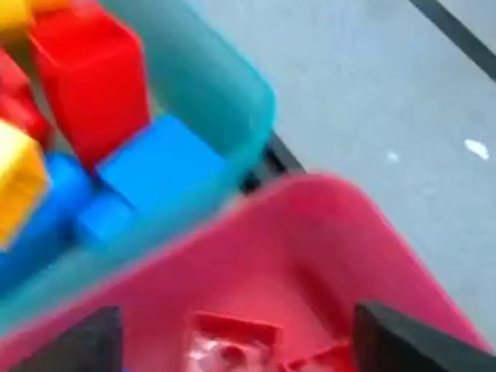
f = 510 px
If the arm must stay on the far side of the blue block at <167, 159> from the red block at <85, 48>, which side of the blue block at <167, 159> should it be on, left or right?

right

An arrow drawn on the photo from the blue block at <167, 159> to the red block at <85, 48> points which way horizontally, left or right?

left

